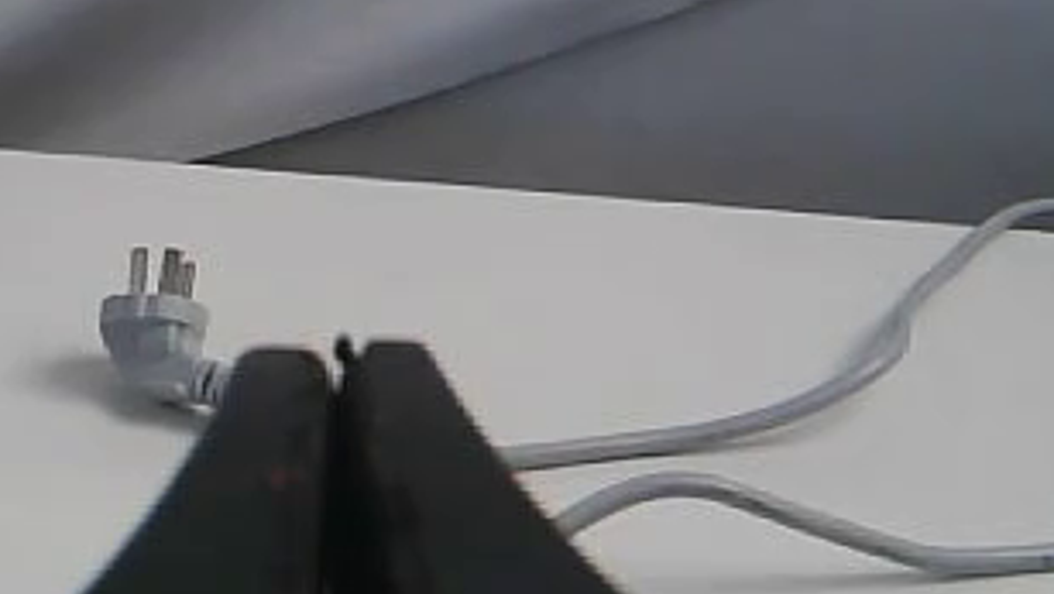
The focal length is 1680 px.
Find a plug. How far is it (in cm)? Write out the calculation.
Position in the image: (152, 338)
Endpoints: (104, 349), (207, 325)
Apparent span = sqrt((207 - 104)^2 + (349 - 325)^2) = 106 px
Physical span ≈ 3.4 cm
Depth = focal length * physical span / apparent span = 1680 * 3.4 / 106 = 53.9 cm
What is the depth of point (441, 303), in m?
0.616
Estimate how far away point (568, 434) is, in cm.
54.1
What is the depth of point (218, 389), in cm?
52.8
